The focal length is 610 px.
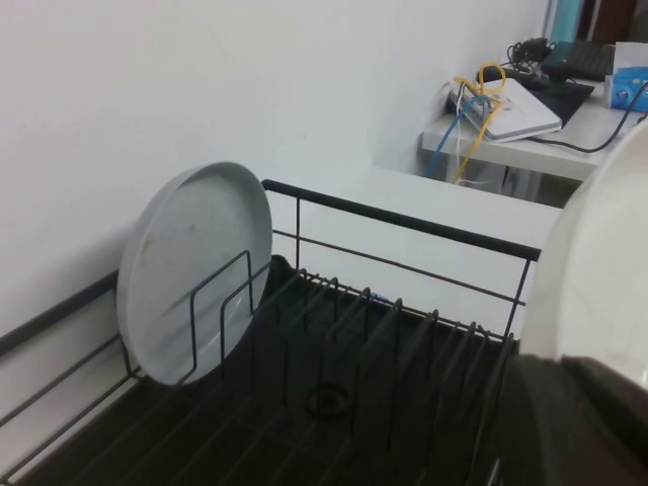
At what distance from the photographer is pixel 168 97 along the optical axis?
20.48 inches

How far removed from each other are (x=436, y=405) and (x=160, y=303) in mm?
243

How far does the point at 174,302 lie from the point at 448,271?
38.3 centimetres

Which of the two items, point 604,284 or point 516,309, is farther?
point 516,309

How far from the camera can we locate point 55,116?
0.427 meters

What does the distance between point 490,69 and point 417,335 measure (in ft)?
2.756

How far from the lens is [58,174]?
1.441 ft

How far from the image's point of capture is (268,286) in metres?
0.639

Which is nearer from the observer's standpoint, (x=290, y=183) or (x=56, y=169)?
(x=56, y=169)

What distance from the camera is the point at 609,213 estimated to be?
0.178 meters

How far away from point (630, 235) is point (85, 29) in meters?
0.388

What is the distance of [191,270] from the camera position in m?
0.507

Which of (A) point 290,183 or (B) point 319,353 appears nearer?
(B) point 319,353

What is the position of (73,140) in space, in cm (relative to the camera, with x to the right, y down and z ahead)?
(-17.8, -8.0, 44.4)

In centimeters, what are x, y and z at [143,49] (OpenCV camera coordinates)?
(-13.9, -15.9, 48.3)

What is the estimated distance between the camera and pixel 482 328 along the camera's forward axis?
60.3 centimetres

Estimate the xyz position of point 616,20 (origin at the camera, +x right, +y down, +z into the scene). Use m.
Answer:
(1.200, -0.936, 2.497)

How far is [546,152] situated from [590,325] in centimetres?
100.4

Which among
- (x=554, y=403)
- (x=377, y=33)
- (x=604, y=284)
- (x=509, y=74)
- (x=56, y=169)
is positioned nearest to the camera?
(x=554, y=403)

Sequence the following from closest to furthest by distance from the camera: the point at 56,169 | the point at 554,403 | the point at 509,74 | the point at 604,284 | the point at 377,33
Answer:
the point at 554,403 → the point at 604,284 → the point at 56,169 → the point at 377,33 → the point at 509,74

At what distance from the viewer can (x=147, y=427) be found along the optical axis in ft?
1.558

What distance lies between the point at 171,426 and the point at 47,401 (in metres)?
0.095

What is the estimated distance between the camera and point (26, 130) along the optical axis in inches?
16.13
